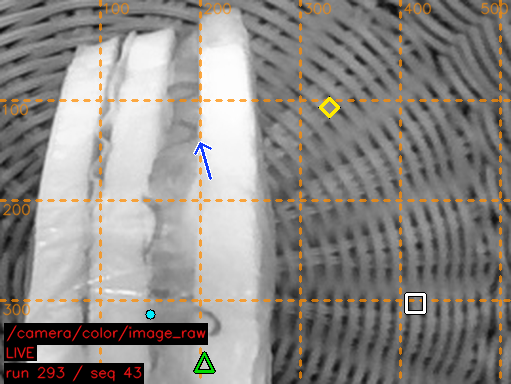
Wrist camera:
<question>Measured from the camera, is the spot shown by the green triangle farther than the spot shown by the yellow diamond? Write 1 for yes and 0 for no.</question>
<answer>0</answer>
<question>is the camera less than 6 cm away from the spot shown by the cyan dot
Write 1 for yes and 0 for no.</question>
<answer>0</answer>
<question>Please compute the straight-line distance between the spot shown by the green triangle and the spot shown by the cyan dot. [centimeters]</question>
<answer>1.3 cm</answer>
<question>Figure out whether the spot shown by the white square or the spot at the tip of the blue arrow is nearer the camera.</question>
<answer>the spot at the tip of the blue arrow</answer>
